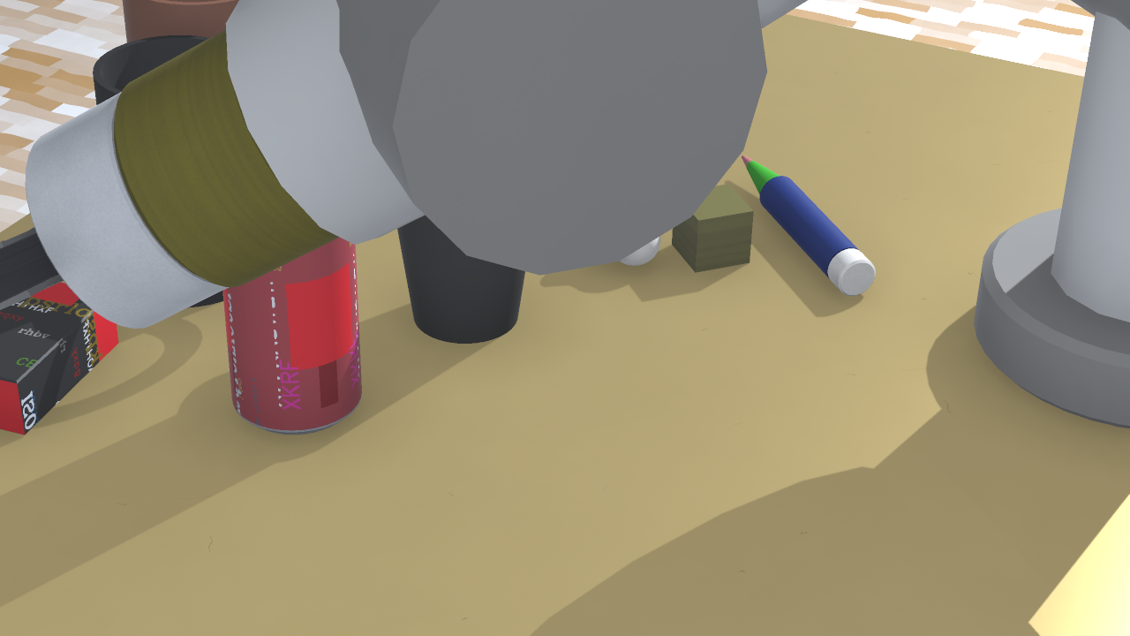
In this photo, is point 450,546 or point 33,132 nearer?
point 450,546

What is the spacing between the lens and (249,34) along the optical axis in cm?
55.6

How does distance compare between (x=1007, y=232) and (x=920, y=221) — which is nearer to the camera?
(x=1007, y=232)

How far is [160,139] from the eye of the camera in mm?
568

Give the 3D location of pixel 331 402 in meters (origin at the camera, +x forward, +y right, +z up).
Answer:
(0.796, -0.093, -0.034)

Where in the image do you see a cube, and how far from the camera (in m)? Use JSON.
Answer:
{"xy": [716, 231], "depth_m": 0.909}

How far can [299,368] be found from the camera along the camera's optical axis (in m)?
0.781

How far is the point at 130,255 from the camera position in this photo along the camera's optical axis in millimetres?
581

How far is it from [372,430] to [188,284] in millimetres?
224

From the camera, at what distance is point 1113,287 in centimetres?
81.7

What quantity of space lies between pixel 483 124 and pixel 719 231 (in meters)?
0.408

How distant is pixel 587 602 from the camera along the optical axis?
2.356 feet

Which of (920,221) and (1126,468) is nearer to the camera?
(1126,468)

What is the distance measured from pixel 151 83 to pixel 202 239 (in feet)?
0.160

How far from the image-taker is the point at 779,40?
113.8cm

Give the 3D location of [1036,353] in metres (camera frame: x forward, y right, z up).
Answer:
(0.821, 0.195, -0.015)

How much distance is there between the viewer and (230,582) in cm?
72.4

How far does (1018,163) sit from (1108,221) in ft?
0.695
